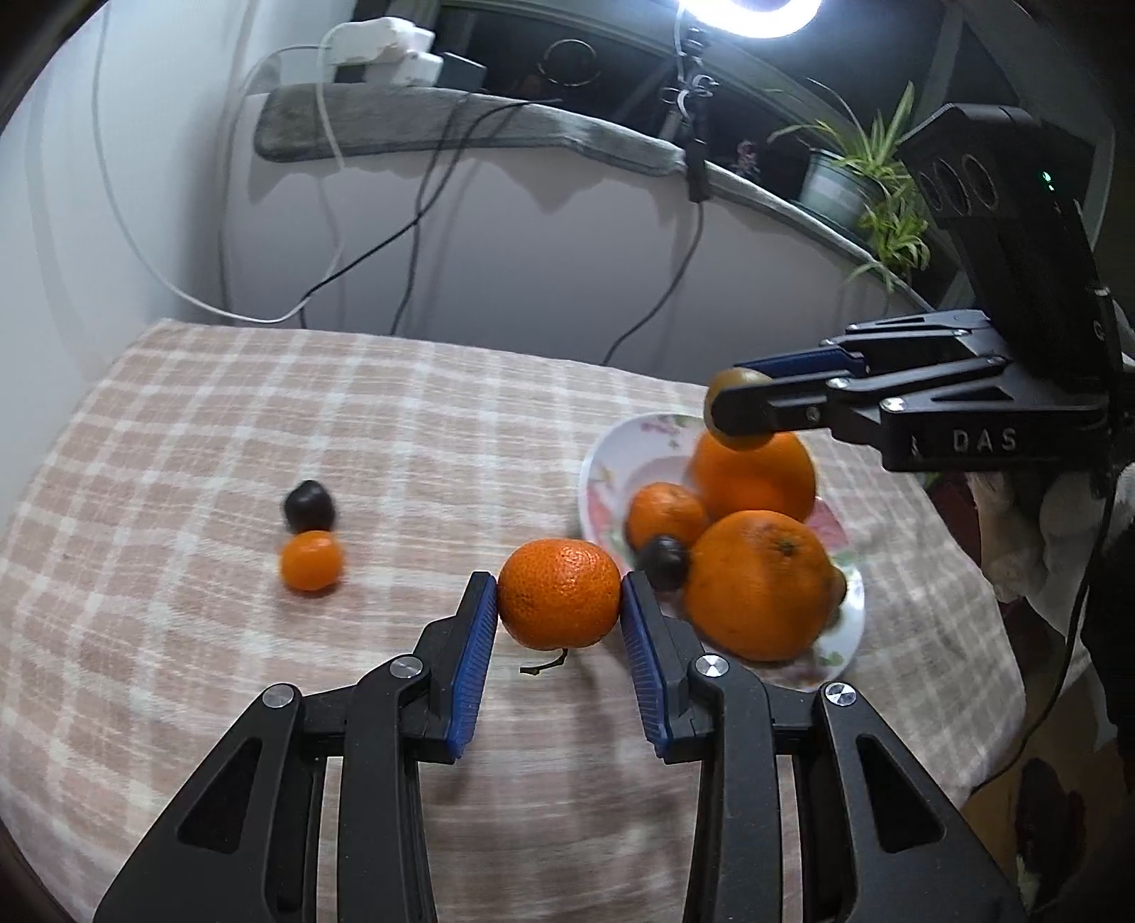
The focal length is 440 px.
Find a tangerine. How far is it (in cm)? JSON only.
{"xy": [558, 593], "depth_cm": 11.0}
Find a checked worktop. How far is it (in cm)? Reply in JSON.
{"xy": [213, 441], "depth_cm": 18.6}
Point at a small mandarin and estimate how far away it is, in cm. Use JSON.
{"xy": [310, 563], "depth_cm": 15.0}
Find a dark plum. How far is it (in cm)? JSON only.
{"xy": [310, 503], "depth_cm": 16.7}
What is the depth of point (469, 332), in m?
0.478
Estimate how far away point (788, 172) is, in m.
0.902
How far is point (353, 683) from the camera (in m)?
0.136
